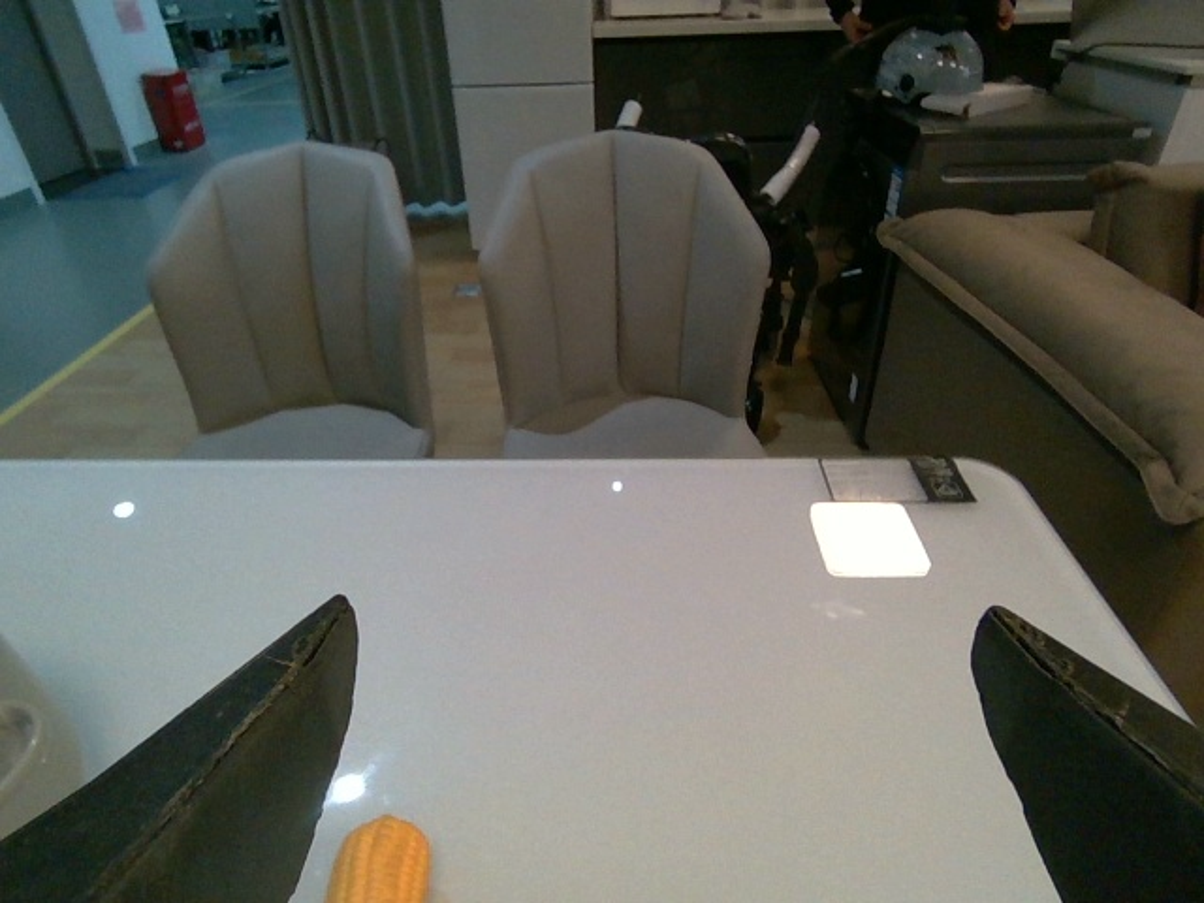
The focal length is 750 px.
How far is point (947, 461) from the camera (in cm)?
78.1
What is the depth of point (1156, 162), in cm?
159.3
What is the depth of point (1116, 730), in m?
0.075
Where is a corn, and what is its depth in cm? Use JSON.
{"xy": [380, 864], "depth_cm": 36.1}
